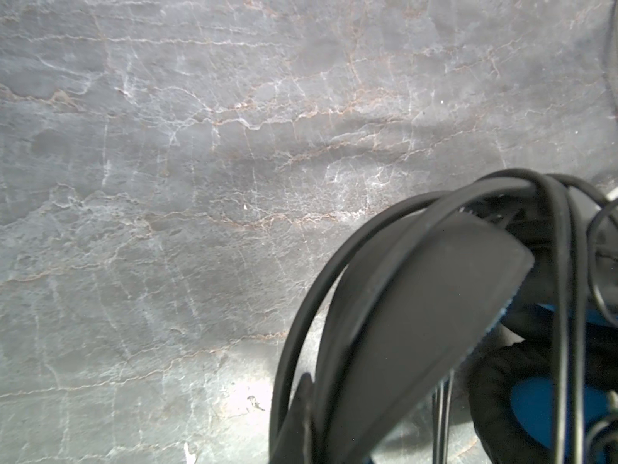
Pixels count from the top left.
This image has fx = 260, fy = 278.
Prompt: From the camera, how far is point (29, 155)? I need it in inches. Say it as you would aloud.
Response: five inches

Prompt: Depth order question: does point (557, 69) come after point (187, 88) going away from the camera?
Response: yes

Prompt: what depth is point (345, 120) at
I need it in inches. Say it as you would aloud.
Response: six inches

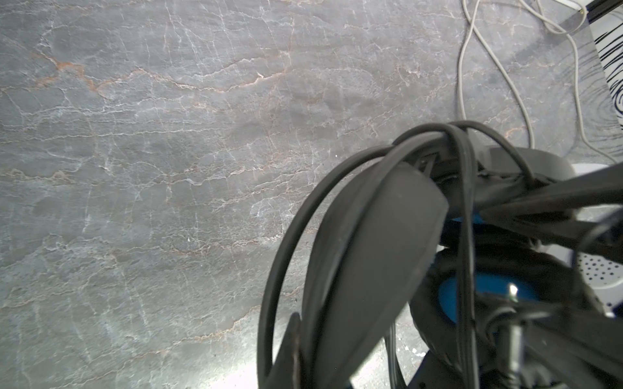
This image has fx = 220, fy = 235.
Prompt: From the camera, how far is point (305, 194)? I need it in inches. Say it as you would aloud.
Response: eight inches

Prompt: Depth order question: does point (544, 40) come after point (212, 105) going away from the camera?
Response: yes

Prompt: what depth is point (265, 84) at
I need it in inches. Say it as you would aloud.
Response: nine inches

